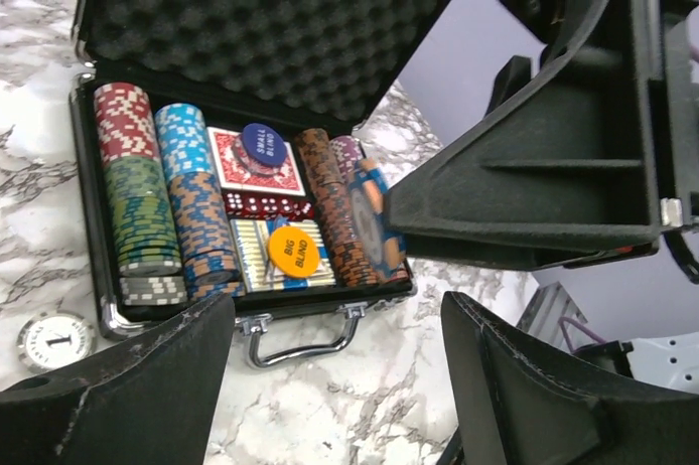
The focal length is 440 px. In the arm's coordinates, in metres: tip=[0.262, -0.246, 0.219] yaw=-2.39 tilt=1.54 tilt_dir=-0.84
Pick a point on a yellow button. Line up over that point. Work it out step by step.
Yellow button: pixel (292, 249)
Going straight down, the gripper lands at: (339, 301)
Offset right in the picture ≈ 0.062 m, after correcting for the viewing angle (in raw pixels, the point is left of the landing spot)
Offset up in the picture ≈ 0.151 m
Picture right, in the arm's axes = (cos(yaw), sin(yaw)) = (cos(-2.39), sin(-2.39)) = (-0.731, -0.683)
Picture up, in the arm's axes = (-sin(yaw), cos(yaw)) = (0.683, -0.731)
Move = offset right * picture right + offset up * picture up = 0.062 * (-0.731, -0.683) + 0.151 * (0.683, -0.731) = (0.058, -0.153) m
New position = tip + move = (0.262, -0.246) + (0.058, -0.153) = (0.320, -0.399) m
Length of the move = sqrt(0.058^2 + (-0.153)^2) = 0.164 m
Lined up already (within 0.02 m)? 0.164 >= 0.02, so no
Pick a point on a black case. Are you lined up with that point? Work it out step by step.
Black case: pixel (286, 64)
Going straight down, the gripper lands at: (339, 301)
Offset right in the picture ≈ 0.009 m, after correcting for the viewing angle (in raw pixels, the point is left of the landing spot)
Offset up in the picture ≈ 0.320 m
Picture right, in the arm's axes = (cos(yaw), sin(yaw)) = (cos(-2.39), sin(-2.39)) = (-0.731, -0.683)
Picture up, in the arm's axes = (-sin(yaw), cos(yaw)) = (0.683, -0.731)
Move = offset right * picture right + offset up * picture up = 0.009 * (-0.731, -0.683) + 0.320 * (0.683, -0.731) = (0.212, -0.240) m
New position = tip + move = (0.262, -0.246) + (0.212, -0.240) = (0.474, -0.486) m
Length of the move = sqrt(0.212^2 + (-0.240)^2) = 0.320 m
Lined up (within 0.02 m)? 0.320 >= 0.02, so no
